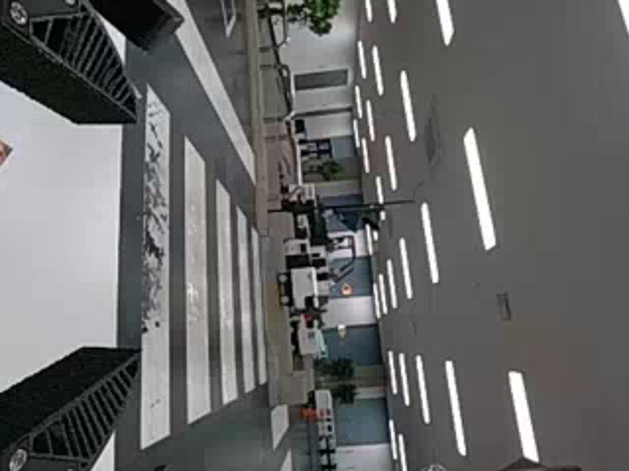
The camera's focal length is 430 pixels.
Say the depth of the spot at pixel x=199, y=248. Report lengths in m. Leave out the unit.

3.64

Depth difference? the spot at pixel x=270, y=334 vs. the spot at pixel x=195, y=224. Report lengths in m. Leave out the unit.

3.23

Out of the spot at pixel x=160, y=87 and the spot at pixel x=193, y=169, which one is the farther away?

spot at pixel x=193, y=169

Which one is closer to the lens, the spot at pixel x=588, y=252 or the spot at pixel x=541, y=450, in this image?

spot at pixel x=588, y=252

Estimate, in the real 3D scene, the distance from the spot at pixel x=270, y=334 to the spot at pixel x=199, y=248. Report lengths in m. Leave out the unit.

3.50

Distance between the spot at pixel x=541, y=450 and the spot at pixel x=195, y=224 please
Report lengths in m. Leave out the unit.

3.41

